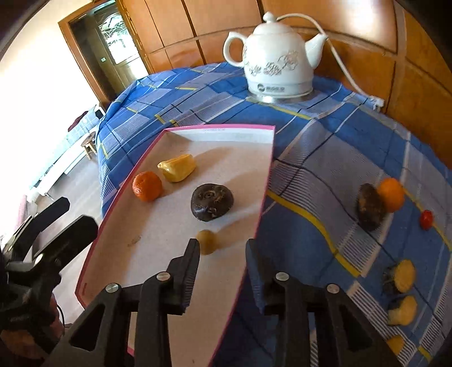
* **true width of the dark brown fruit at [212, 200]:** 4.5 centimeters
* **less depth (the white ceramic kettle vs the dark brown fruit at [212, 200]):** The dark brown fruit
